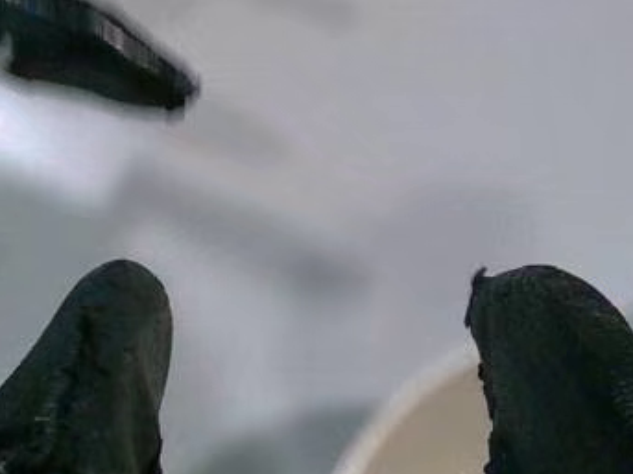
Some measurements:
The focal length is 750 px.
lens-to-pixel 128,94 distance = 18.5 centimeters
farther from lens, pixel 130,150 or pixel 107,447 = pixel 130,150
foreground pick, pixel 399,402 vs pixel 578,456 = pixel 578,456
measured depth of pixel 628,384 = 6.9 centimeters
